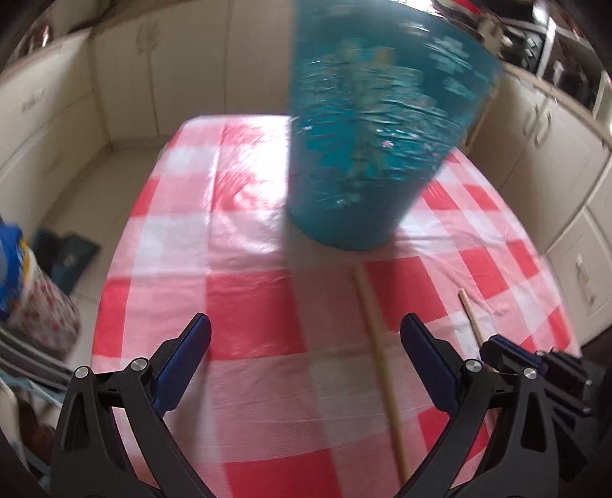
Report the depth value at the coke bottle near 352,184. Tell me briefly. I'd need a view that shows the coke bottle, and this one doesn't.
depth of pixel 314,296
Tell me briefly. 147 millimetres or so.
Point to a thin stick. 378,356
